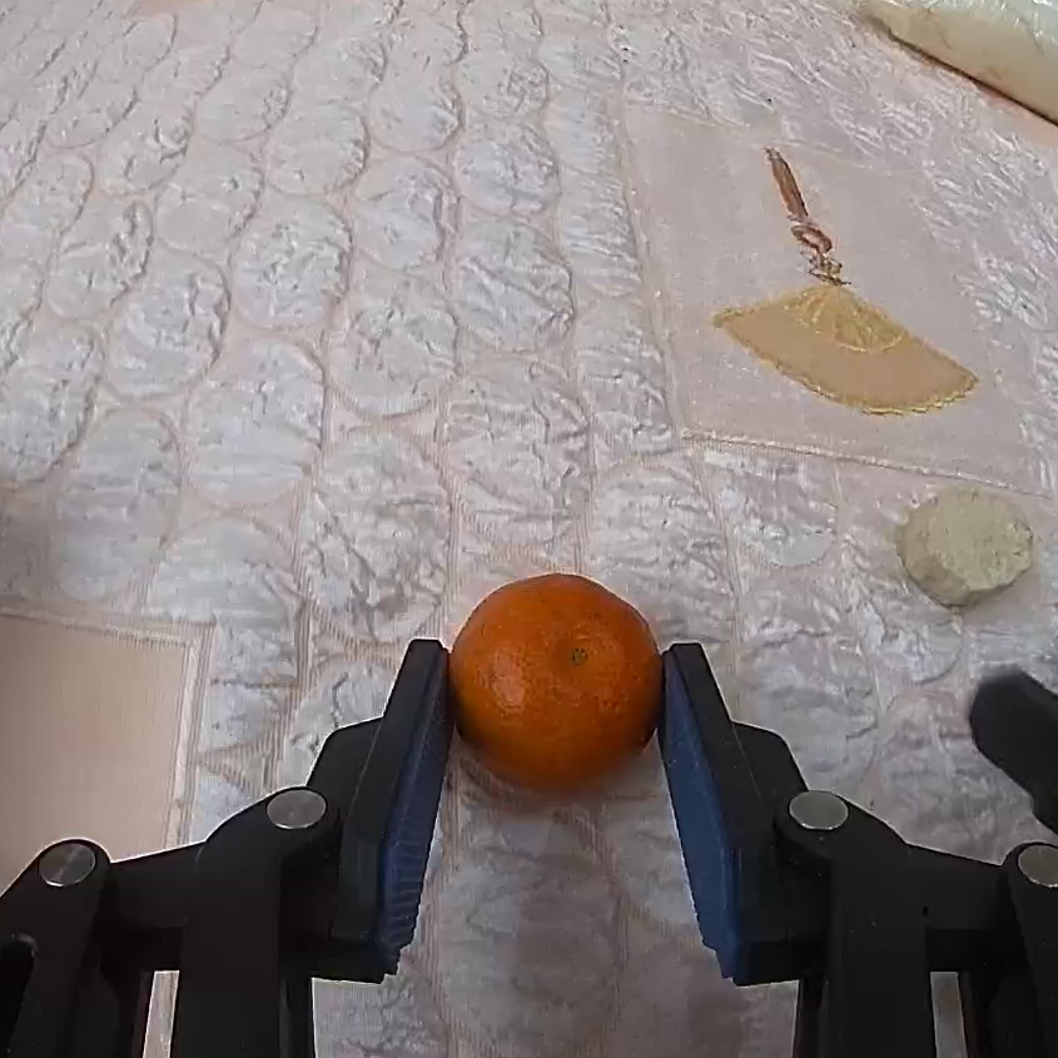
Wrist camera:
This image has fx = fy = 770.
Set the gripper width for the brown fruit seen at (550, 664): how wide is it, in metres? Number only.
Answer:
0.031
What depth does the camera see the brown fruit seen at (550, 664) at, in metres? Number only.
Answer:
0.105
